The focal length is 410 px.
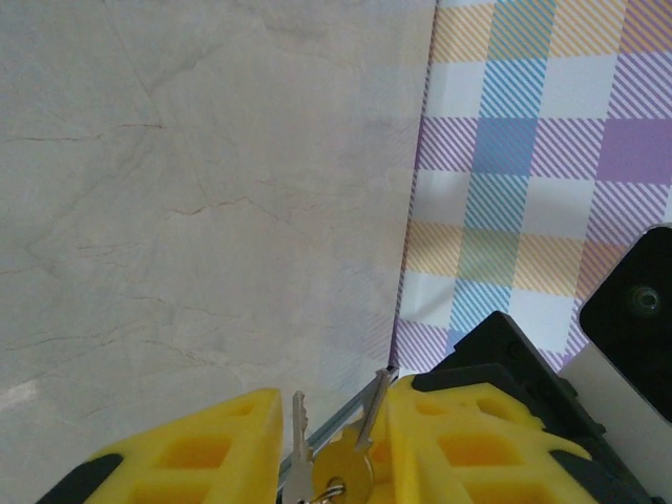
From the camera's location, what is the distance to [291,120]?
0.323 metres

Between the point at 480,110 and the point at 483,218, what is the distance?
175 mm

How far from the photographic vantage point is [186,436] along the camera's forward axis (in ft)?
0.234

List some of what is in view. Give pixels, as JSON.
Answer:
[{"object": "key", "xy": [299, 441]}]

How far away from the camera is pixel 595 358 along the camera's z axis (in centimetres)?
13.3

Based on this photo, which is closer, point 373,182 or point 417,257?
point 373,182

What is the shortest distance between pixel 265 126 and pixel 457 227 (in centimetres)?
47.5

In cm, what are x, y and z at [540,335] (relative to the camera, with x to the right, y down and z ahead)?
(33.1, 12.9, 64.4)

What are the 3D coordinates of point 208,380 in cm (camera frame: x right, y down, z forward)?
(-8.4, 8.7, 28.3)

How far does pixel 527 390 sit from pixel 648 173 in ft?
1.964

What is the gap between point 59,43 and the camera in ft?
0.547

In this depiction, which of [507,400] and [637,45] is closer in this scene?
[507,400]

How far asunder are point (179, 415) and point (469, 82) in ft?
2.121

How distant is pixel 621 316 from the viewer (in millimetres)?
118

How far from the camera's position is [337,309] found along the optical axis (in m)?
0.461

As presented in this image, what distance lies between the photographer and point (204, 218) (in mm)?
255

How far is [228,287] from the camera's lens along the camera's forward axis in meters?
0.286

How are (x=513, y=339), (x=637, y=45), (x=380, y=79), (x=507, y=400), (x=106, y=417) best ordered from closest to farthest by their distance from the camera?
(x=507, y=400)
(x=513, y=339)
(x=106, y=417)
(x=380, y=79)
(x=637, y=45)
